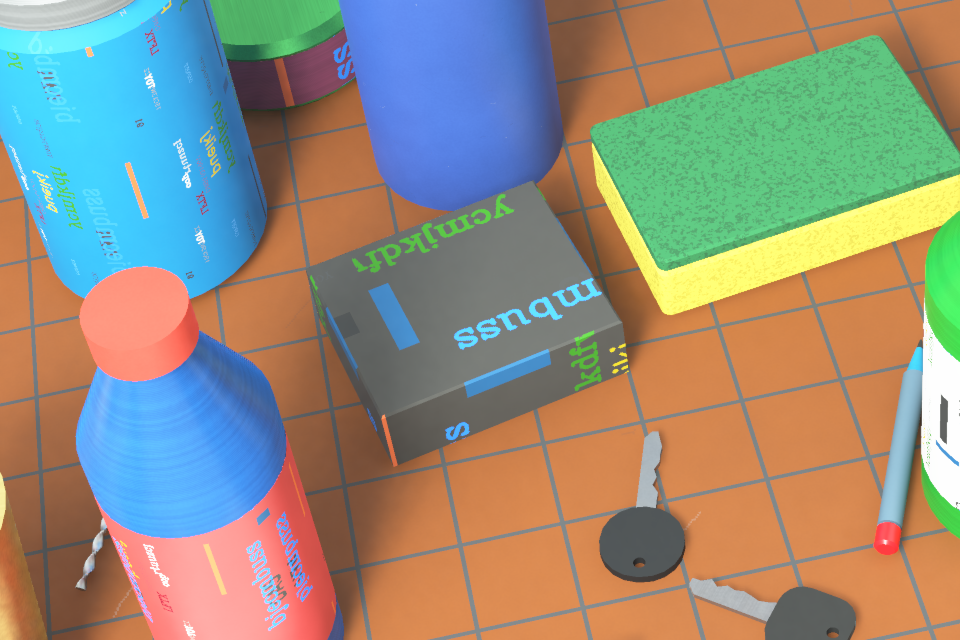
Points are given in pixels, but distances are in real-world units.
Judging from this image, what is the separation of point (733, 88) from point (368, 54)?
13.4 centimetres

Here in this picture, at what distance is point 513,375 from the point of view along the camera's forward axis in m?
0.789

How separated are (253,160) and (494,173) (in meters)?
0.088

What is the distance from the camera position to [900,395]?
783 mm

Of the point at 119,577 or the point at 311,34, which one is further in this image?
the point at 311,34

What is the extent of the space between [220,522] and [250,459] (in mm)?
21

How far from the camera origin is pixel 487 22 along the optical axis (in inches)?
31.85

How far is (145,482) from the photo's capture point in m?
0.653

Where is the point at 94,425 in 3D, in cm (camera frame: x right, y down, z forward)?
(-10.7, 2.9, 65.7)

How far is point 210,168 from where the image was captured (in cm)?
82.2

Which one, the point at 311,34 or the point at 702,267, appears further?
the point at 311,34

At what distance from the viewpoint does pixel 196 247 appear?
2.749 feet

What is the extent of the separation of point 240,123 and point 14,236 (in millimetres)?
113

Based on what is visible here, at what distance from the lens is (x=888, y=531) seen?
74.6cm

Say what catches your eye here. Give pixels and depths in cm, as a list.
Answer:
- box (467, 322): 80.0 cm
- sponge (775, 173): 82.3 cm

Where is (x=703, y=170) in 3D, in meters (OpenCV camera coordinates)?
(0.079, -0.053, 0.829)

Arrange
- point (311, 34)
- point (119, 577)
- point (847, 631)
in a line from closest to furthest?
point (847, 631) → point (119, 577) → point (311, 34)

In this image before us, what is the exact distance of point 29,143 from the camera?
798 millimetres
